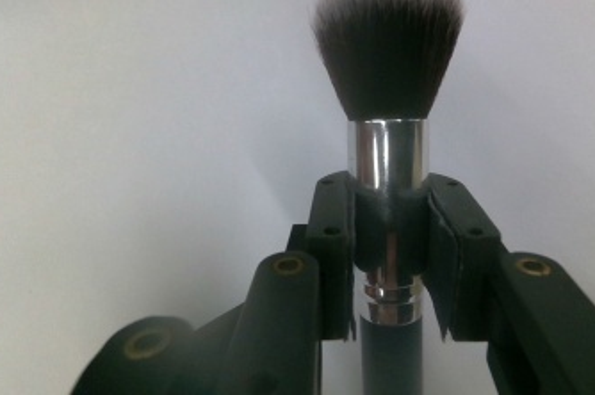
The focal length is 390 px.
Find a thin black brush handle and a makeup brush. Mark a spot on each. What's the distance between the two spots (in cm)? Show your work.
Thin black brush handle: at (392, 372), depth ~ 8.9 cm
Makeup brush: at (387, 22), depth ~ 7.6 cm
Gap across the image ~ 7.6 cm
Depth gap = 8.9 - 7.6 = 1.3 cm
Total distance = sqrt(gap across the image**2 + depth gap**2) = sqrt(7.6**2 + 1.3**2) = 7.7 cm
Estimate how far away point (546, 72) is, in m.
0.202
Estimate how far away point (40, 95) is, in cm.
19.4
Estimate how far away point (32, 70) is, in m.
0.201
